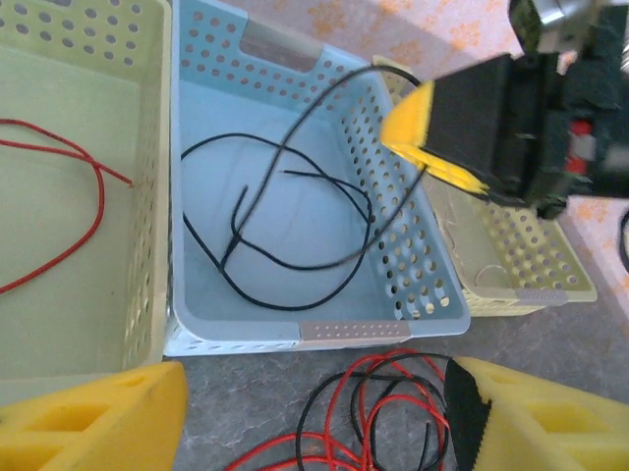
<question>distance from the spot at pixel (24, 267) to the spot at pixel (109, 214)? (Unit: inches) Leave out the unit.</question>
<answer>2.4</answer>
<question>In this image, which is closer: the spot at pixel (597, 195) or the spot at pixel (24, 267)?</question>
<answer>spot at pixel (597, 195)</answer>
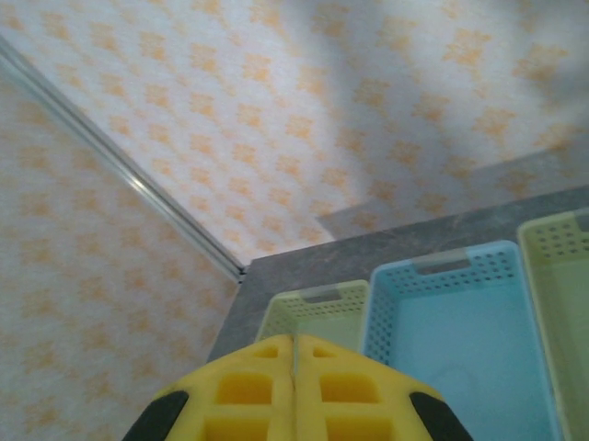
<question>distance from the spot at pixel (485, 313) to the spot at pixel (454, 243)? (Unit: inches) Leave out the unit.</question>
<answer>6.0</answer>
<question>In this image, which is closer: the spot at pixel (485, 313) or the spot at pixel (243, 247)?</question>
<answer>spot at pixel (485, 313)</answer>
